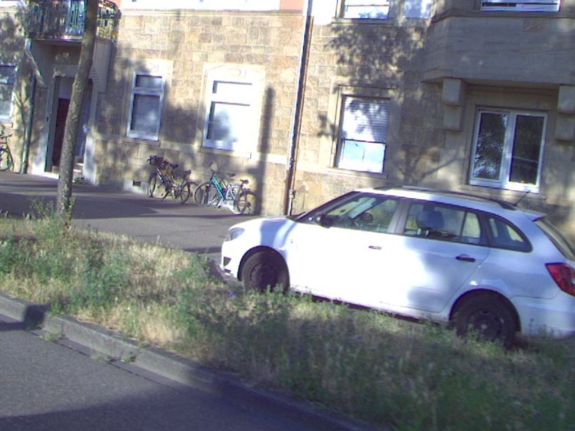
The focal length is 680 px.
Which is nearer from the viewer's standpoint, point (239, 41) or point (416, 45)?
point (416, 45)

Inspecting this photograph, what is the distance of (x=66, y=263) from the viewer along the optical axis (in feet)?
23.1

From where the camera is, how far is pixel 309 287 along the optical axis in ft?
25.4

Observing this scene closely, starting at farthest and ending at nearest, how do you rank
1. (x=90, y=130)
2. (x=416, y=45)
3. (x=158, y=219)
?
(x=90, y=130) → (x=416, y=45) → (x=158, y=219)

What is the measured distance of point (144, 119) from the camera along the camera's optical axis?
19.1 m

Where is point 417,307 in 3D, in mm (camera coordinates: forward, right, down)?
(7298, 1333, 906)

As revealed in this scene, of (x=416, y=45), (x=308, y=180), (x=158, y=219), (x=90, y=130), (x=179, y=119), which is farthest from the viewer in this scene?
(x=90, y=130)

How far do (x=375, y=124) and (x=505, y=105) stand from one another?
2965 mm

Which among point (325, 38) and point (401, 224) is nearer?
point (401, 224)

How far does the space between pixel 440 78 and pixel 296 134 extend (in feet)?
12.7

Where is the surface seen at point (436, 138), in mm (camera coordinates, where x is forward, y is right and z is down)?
(15725, 3359, -1709)

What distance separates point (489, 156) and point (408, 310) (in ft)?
47.3

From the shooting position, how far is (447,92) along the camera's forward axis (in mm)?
14698

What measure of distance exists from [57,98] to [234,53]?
6274 mm

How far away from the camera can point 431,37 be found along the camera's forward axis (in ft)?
50.7

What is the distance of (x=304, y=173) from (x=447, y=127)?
12.0ft

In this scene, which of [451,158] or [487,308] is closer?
[487,308]

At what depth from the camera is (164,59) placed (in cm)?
1856

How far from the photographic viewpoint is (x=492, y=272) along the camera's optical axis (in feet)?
23.1

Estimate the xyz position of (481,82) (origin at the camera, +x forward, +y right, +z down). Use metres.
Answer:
(14.61, 4.07, -2.72)

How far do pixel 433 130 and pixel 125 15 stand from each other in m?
9.31

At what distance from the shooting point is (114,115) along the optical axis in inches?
760

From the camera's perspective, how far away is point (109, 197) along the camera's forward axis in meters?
17.7
